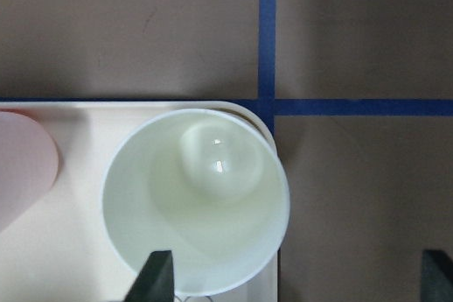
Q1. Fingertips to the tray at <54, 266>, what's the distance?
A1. 17.5 cm.

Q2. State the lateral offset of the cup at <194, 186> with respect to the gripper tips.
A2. Left 5.8 cm.

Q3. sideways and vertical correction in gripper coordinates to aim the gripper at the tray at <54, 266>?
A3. Left 14.6 cm, then down 4.7 cm.

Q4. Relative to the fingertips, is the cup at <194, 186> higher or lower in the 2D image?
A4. Higher.

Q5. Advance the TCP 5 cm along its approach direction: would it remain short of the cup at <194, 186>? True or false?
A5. True.

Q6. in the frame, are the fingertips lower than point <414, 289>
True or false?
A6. False.

